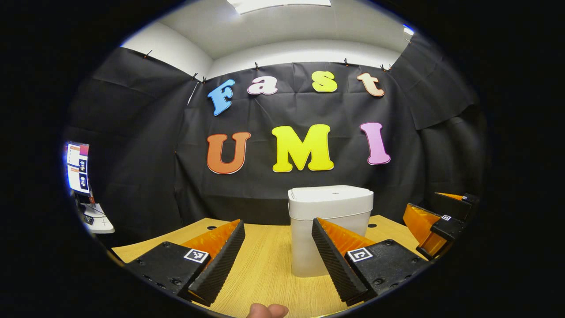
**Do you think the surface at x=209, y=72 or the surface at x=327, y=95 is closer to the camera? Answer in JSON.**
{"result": "surface at x=327, y=95"}

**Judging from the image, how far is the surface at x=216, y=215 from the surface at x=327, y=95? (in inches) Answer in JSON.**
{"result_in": 44.7}

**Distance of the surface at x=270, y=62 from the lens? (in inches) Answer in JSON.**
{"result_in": 38.4}

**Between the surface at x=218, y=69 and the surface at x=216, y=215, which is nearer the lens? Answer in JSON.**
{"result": "surface at x=216, y=215"}

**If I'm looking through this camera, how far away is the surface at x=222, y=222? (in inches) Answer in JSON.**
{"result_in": 26.4}

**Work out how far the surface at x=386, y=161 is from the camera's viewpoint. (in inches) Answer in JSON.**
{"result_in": 26.1}

